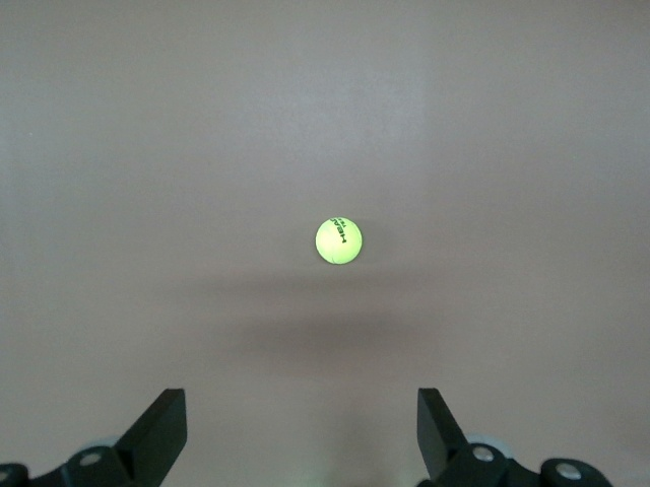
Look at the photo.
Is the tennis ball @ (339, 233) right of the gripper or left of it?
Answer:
right
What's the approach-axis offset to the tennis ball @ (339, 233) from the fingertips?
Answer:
around 38.6 cm
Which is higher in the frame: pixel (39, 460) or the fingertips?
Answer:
the fingertips
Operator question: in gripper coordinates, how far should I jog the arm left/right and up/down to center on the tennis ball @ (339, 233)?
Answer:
right by 2.6 cm, then up by 4.8 cm
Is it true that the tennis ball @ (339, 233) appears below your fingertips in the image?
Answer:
no
